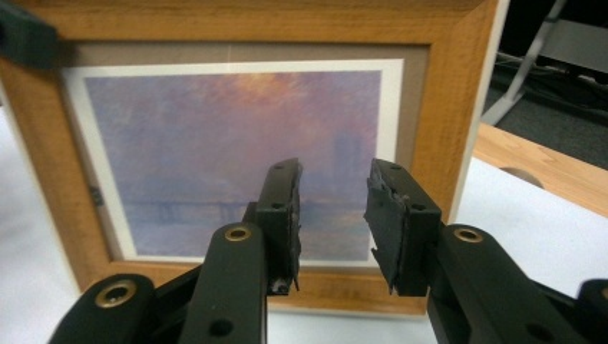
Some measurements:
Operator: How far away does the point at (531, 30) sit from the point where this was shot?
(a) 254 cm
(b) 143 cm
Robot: (b)
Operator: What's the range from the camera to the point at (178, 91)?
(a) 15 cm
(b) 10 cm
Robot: (a)
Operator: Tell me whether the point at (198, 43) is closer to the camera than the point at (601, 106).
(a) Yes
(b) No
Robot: (a)
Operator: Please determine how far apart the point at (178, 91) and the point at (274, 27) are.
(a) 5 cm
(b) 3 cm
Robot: (a)
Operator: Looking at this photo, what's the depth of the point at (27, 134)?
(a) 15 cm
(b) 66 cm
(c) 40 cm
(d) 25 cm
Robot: (a)
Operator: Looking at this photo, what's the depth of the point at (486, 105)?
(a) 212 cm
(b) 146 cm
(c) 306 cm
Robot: (b)
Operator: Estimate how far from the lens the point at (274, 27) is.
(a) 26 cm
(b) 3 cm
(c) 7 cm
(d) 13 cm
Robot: (d)
